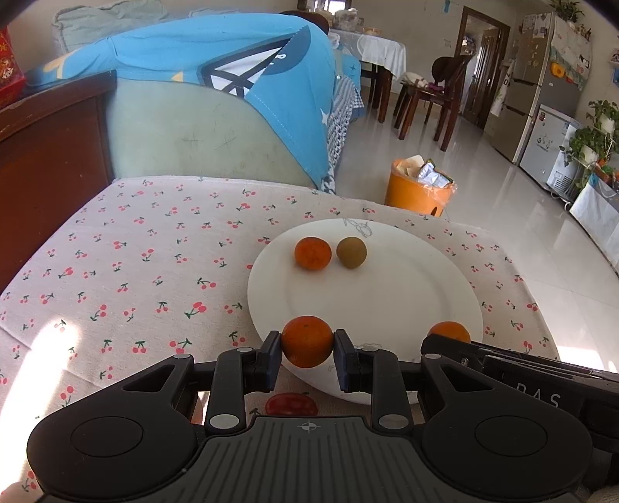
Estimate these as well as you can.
Tell me if the surface at (539, 180) is nearer to the camera than 3.2 m. True or false?

true

Depth reading at the surface at (342, 297) in metres?

0.241 m

Check: the surface at (351, 422) nearer than 0.1 m to camera? True or false?

true

Distance from the surface at (316, 386) to the surface at (320, 151) in metres?

0.280 m

Could you estimate how far the surface at (316, 386) is from the camera in metres?

0.169 m

Distance of the surface at (446, 88) from the lens in metres?

1.864 m

